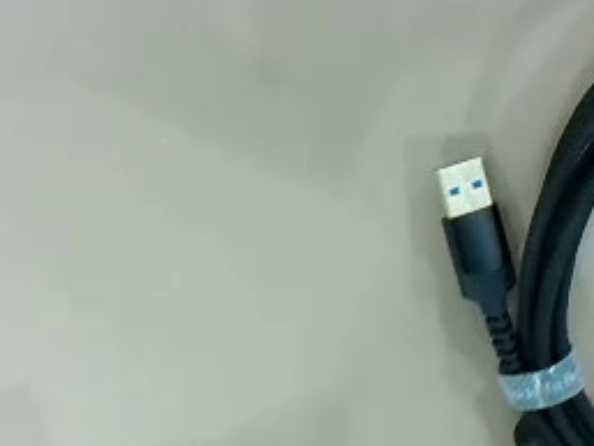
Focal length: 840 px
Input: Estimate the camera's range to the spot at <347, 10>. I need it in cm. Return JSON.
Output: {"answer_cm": 19.7}
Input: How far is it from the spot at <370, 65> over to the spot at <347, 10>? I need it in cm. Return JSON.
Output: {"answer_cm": 1.5}
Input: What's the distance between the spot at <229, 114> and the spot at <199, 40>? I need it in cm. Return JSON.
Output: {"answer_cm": 2.0}
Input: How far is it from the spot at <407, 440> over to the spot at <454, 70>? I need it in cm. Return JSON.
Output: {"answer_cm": 10.3}
